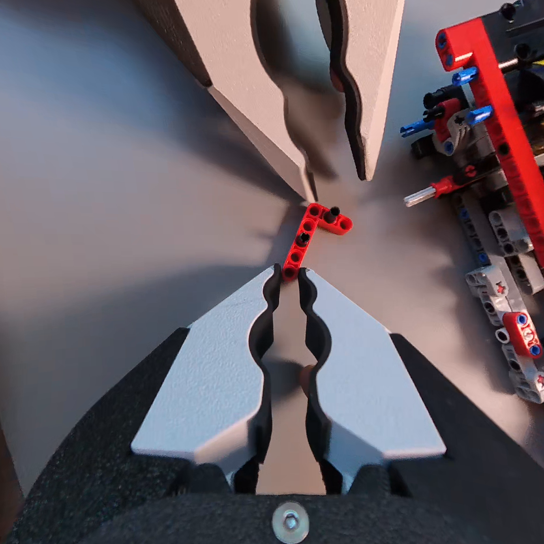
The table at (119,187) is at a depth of 15.7 centimetres.
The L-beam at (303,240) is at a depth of 15.3 centimetres.
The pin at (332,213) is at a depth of 15.3 centimetres.
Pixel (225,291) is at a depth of 15.4 centimetres.
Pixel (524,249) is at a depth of 14.1 centimetres.
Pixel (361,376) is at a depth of 7.7 centimetres.
